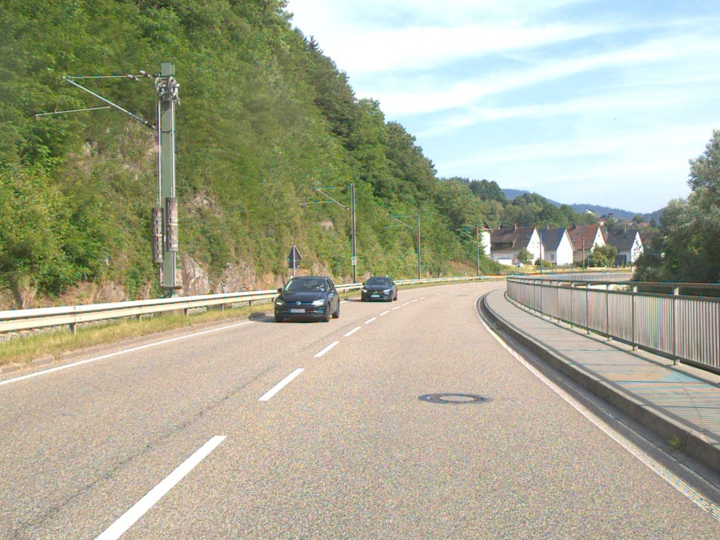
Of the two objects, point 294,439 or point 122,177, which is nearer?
point 294,439

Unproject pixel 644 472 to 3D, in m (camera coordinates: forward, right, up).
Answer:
(6.75, 2.26, -1.53)

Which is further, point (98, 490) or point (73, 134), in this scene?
point (73, 134)

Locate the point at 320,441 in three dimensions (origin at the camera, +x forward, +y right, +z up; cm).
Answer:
(811, -37, -152)

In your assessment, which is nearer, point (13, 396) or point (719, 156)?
point (13, 396)

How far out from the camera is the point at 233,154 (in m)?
59.9

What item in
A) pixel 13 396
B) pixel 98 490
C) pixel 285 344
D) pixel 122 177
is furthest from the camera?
pixel 122 177

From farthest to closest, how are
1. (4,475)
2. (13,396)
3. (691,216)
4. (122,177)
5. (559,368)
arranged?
(691,216), (122,177), (559,368), (13,396), (4,475)

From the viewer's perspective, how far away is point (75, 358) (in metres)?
15.7

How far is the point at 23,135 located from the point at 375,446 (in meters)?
32.2

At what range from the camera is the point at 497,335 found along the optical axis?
2266cm

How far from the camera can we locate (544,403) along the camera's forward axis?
10596 millimetres

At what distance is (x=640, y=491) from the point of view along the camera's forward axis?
245 inches

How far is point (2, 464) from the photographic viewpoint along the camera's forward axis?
703cm

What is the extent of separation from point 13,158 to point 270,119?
3981 cm

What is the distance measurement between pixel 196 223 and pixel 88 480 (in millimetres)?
48246

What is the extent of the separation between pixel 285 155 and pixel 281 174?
7702 millimetres

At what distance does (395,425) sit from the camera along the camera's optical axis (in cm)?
899

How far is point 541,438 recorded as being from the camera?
8316mm

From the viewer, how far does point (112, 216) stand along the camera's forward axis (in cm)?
3851

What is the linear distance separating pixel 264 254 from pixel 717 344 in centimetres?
5456

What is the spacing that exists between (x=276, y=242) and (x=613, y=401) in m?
59.1

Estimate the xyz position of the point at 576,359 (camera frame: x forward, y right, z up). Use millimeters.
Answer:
(14402, 3645, -1440)
